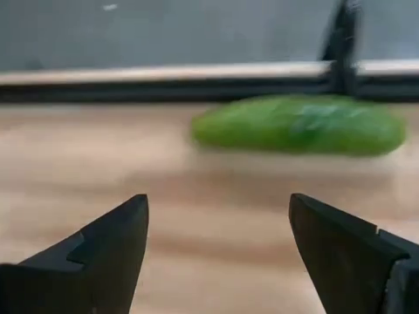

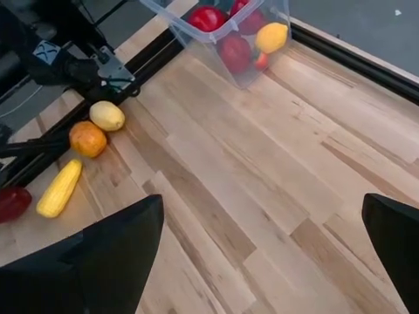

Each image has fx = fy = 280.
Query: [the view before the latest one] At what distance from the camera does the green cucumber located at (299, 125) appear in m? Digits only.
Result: 0.21
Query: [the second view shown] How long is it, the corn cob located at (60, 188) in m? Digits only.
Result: 0.12
